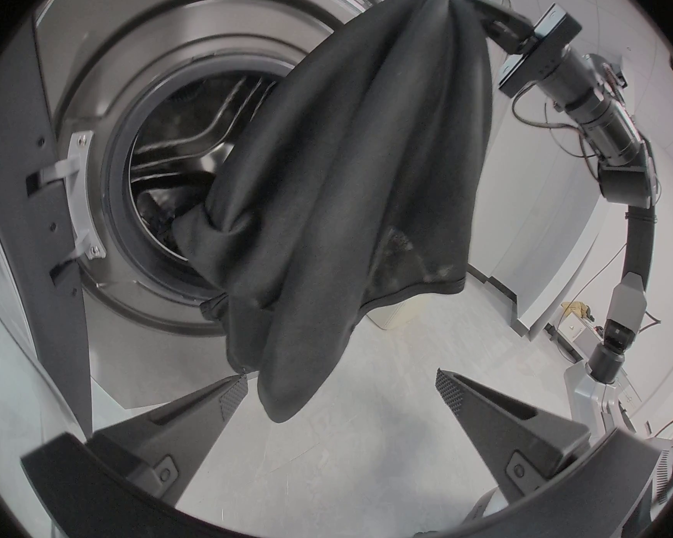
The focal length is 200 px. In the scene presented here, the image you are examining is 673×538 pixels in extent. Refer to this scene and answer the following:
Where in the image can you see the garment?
(353,173)

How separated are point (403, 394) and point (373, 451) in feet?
0.741

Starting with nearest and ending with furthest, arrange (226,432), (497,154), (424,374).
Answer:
(226,432) < (424,374) < (497,154)

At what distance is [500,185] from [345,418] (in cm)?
244.0

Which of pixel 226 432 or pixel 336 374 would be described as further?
pixel 336 374

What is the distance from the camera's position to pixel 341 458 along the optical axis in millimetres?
361

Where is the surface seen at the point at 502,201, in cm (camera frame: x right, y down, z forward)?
(174.2, -72.3, 168.7)

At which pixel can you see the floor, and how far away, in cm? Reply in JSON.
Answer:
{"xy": [368, 457], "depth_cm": 37.6}

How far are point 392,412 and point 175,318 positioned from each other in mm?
599

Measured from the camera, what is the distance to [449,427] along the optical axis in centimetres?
49.3

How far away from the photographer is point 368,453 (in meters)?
0.386

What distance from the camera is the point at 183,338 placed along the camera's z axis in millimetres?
258

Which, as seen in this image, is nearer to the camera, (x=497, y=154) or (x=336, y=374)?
(x=336, y=374)

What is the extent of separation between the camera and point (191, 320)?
0.256m

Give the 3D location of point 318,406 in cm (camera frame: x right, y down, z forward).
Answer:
(-4.7, 36.3, 46.3)

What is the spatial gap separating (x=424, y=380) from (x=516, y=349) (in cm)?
103.2

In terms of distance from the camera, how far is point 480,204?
1841 millimetres

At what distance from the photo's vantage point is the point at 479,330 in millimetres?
1088

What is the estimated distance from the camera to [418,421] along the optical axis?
1.619 ft
